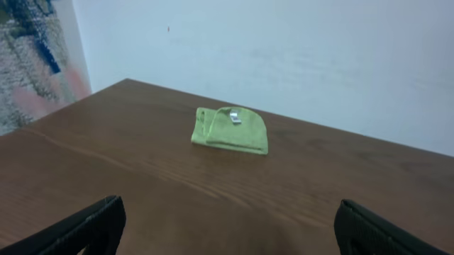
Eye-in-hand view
the green cloth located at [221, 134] L/R of the gripper ... left
depth at the green cloth (m) ... 0.49
